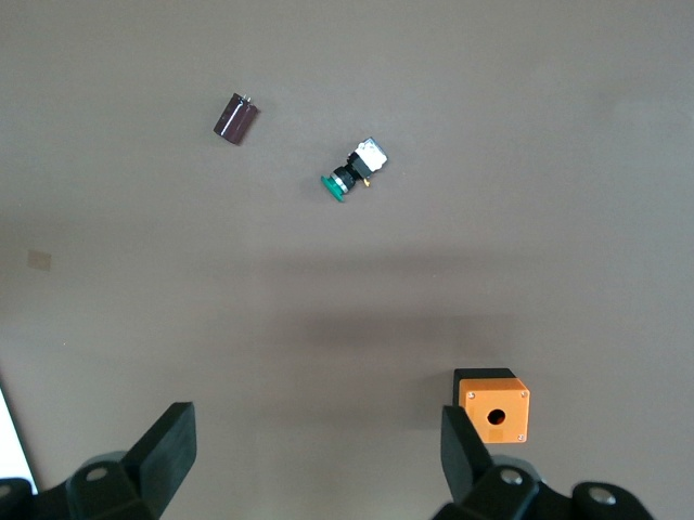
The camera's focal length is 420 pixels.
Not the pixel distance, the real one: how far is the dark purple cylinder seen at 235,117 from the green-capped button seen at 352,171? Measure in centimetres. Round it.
15 centimetres
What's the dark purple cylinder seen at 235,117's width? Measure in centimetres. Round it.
3 centimetres
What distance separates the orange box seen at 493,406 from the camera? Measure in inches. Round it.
20 inches
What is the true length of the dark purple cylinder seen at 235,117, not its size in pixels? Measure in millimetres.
53 millimetres
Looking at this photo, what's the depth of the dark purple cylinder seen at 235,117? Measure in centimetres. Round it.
48 centimetres
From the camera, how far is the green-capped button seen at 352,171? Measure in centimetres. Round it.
49 centimetres
